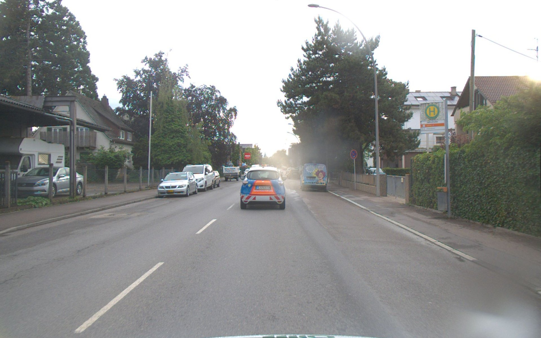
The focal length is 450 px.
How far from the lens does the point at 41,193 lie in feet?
68.1

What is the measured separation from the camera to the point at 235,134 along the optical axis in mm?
68711

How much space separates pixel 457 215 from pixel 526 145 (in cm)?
422

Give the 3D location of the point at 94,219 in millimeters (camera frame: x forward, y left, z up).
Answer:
(14737, 5832, -1639)

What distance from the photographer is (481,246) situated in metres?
9.00

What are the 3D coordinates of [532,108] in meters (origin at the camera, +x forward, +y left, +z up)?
(9.73, -5.50, 1.17)

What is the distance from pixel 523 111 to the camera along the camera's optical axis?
9.90 meters

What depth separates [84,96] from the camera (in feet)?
201

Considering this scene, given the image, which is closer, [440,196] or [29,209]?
[440,196]

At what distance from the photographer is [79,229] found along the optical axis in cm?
1250

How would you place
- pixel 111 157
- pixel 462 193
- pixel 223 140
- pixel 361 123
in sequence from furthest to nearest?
pixel 223 140
pixel 111 157
pixel 361 123
pixel 462 193

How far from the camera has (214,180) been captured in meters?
36.3

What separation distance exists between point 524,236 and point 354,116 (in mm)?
32016

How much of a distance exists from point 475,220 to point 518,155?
9.48 ft

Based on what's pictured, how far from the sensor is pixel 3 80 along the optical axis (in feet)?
160

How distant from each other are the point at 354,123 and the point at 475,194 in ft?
80.7

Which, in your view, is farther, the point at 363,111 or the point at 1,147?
the point at 363,111

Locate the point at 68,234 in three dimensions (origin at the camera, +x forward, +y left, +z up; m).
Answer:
(11.24, 5.10, -1.60)

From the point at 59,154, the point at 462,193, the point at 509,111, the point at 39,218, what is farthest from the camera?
the point at 59,154

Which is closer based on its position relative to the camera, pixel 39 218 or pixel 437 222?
pixel 437 222

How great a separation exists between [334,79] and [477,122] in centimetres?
2128

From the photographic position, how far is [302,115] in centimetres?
3660

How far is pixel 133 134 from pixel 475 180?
55.4m
